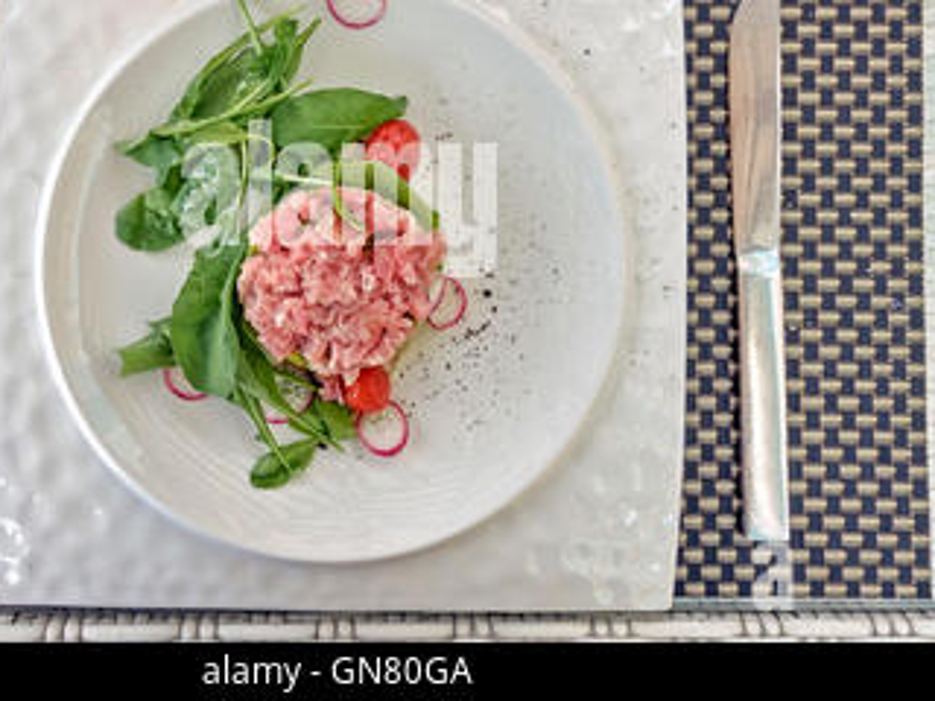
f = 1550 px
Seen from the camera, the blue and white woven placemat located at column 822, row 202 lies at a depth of 26.0 in.
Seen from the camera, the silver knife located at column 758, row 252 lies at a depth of 25.5 in.
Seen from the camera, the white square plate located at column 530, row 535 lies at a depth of 25.2 in.
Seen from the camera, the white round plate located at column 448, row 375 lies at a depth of 25.5 in.
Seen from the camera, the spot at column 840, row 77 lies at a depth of 26.1 in.
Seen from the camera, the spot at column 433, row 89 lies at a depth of 25.5 in.
